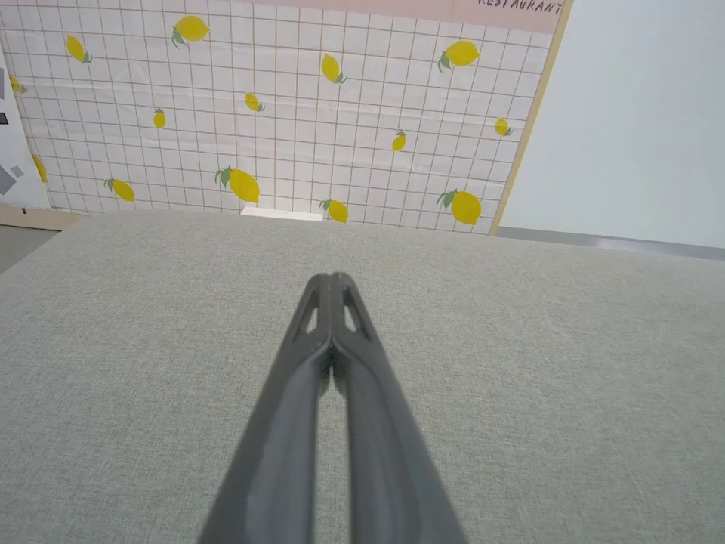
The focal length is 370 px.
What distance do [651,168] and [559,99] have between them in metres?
0.380

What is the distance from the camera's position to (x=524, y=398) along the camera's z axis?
274 millimetres

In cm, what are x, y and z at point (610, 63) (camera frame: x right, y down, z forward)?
(64.6, -54.6, 99.8)

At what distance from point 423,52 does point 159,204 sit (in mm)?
764

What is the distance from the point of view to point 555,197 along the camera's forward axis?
120.4 cm

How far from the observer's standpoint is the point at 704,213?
1.256m

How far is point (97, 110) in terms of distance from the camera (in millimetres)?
824

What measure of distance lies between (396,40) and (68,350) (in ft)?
2.747

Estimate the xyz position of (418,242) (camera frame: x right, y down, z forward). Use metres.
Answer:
(0.067, -0.037, 0.462)

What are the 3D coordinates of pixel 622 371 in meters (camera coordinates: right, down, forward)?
(0.201, 0.077, 0.310)

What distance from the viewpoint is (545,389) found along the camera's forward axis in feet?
0.927

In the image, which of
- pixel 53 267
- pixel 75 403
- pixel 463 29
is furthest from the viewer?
pixel 463 29

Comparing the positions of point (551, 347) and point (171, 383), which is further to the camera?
point (551, 347)

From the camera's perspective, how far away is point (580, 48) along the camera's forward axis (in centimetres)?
97.4

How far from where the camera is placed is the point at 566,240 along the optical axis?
4.191 feet

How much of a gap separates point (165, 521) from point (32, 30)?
1092mm

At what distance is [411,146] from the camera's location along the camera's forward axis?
0.922m

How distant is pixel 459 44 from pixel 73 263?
33.18 inches

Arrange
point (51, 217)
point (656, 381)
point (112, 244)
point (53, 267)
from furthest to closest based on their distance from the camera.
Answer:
point (51, 217), point (112, 244), point (53, 267), point (656, 381)

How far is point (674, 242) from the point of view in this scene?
1.315 m

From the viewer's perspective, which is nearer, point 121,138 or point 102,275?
point 102,275

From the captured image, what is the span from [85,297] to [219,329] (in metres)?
0.137

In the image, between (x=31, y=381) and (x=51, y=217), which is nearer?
(x=31, y=381)
